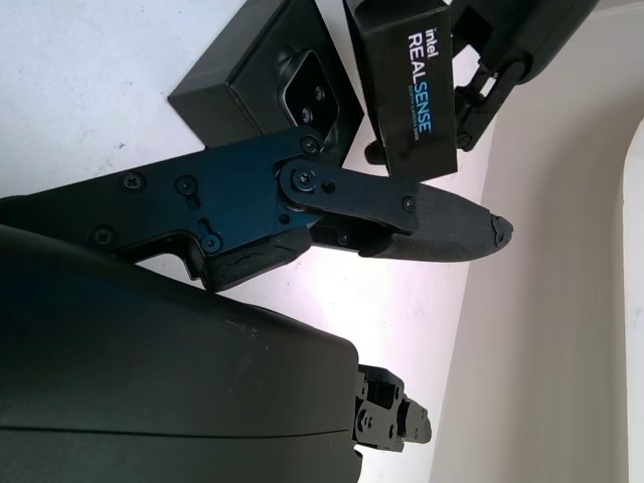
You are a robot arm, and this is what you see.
Determine the distance from the spot at (x=266, y=195) to the spot at (x=565, y=365).
1) 22cm
2) 125cm
3) 70cm
4) 39cm
3
How far back from the lens is the spot at (x=463, y=379)?
1) 62cm
2) 130cm
1
How far is it from the spot at (x=195, y=230) over to the spot at (x=429, y=396)?
1) 52cm
2) 94cm
1
